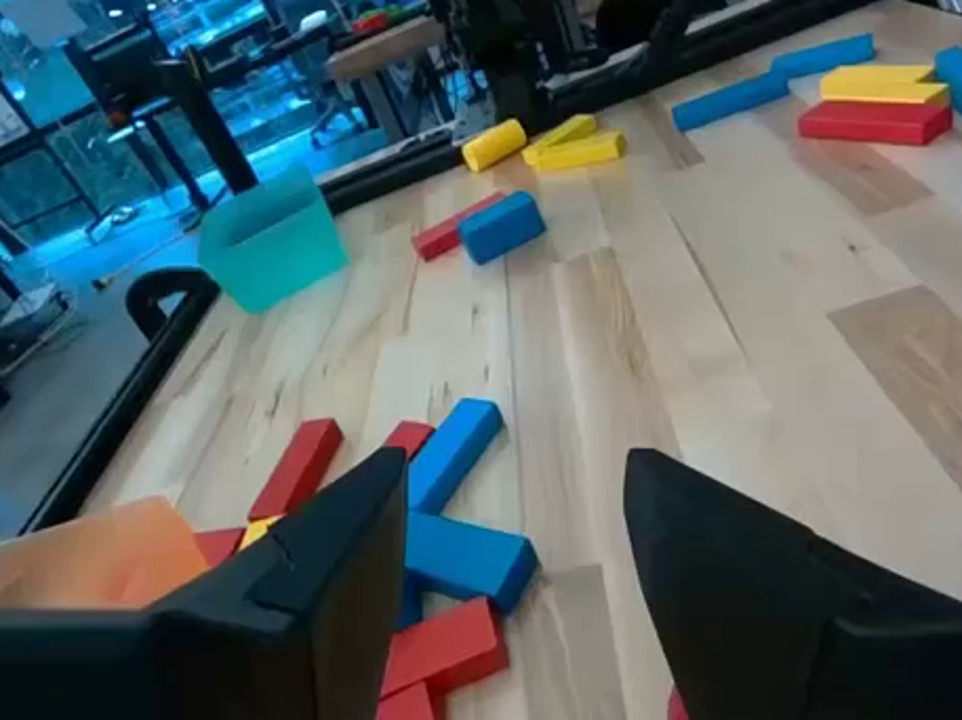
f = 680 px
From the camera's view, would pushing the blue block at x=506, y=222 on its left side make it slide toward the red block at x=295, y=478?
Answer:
no
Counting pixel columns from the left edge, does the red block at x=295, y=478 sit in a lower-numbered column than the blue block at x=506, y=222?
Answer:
yes
